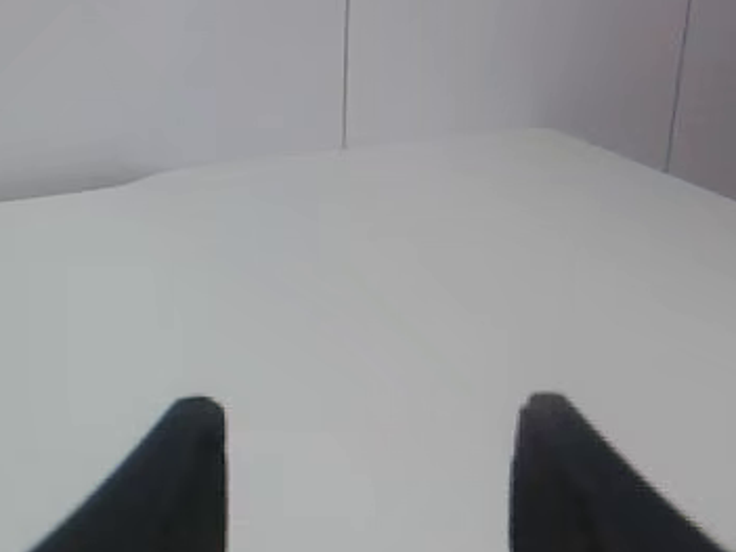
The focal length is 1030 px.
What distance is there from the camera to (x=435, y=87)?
932mm

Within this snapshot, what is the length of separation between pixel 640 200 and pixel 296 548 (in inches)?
19.69

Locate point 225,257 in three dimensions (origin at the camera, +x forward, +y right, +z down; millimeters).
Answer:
(686, -95, -13)

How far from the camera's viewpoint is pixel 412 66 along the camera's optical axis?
2.999 feet

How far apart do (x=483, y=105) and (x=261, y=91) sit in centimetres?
22.6

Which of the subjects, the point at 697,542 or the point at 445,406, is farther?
the point at 445,406

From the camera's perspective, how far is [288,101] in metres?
0.874

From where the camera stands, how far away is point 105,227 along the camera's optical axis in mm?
723

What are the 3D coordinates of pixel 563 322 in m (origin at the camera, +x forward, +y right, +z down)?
(0.621, 0.116, 0.027)

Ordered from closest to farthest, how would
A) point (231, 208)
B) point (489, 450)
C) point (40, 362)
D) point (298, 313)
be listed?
point (489, 450) → point (40, 362) → point (298, 313) → point (231, 208)

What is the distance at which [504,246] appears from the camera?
0.721 metres

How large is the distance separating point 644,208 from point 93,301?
1.400ft

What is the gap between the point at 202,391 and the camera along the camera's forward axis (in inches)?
20.76

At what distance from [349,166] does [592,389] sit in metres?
0.381

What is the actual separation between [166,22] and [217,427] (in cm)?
73.1

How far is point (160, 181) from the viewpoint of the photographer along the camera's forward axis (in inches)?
32.28

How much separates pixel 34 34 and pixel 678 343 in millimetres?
503

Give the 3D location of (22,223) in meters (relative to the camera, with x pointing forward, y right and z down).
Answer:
(0.726, -0.244, -0.037)

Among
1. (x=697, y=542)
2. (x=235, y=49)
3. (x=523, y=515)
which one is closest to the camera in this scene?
(x=697, y=542)

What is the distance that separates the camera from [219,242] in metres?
0.708

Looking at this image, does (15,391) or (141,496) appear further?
(15,391)

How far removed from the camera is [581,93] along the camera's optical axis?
1.006 m

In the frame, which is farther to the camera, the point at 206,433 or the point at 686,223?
the point at 686,223
